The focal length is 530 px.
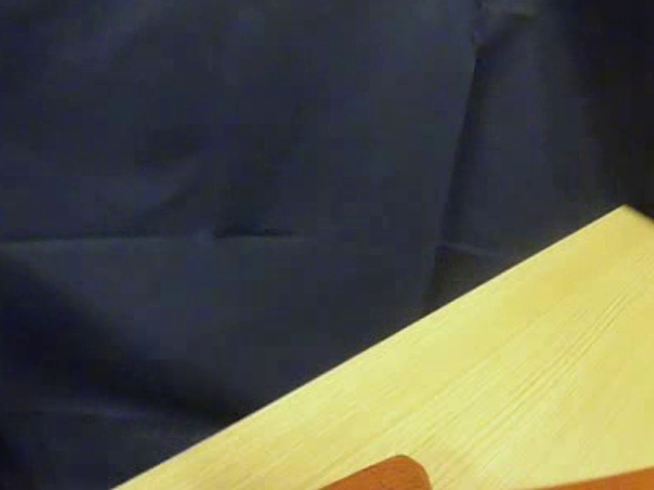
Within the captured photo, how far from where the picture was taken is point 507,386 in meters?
0.247

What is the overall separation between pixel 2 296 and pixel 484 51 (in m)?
0.598

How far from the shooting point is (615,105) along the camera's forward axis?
0.488 metres

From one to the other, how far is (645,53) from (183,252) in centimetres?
53.5

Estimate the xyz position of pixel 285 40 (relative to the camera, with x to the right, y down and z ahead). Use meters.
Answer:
(-0.049, -0.225, 0.472)

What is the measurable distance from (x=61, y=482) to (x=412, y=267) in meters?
0.617

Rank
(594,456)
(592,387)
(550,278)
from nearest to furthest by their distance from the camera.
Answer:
(594,456) < (592,387) < (550,278)

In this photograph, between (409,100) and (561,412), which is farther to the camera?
(409,100)

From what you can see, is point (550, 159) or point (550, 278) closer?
point (550, 278)

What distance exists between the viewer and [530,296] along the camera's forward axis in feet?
1.073

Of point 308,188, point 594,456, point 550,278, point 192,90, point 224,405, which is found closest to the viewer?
point 594,456

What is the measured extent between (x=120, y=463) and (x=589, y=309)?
0.647 meters

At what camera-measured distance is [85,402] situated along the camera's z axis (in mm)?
586

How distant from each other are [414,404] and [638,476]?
0.391 ft

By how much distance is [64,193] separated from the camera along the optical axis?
474 mm

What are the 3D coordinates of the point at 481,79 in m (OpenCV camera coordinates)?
(0.161, -0.217, 0.543)

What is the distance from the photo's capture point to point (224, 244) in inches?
21.79

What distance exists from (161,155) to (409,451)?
40.2 cm

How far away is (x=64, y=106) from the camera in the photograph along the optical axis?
0.437 m

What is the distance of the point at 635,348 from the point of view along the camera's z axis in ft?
0.942

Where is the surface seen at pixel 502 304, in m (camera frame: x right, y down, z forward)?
(0.111, 0.042, 0.315)

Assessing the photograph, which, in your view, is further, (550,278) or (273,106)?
(273,106)

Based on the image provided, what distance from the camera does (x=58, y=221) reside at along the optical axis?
1.586 ft
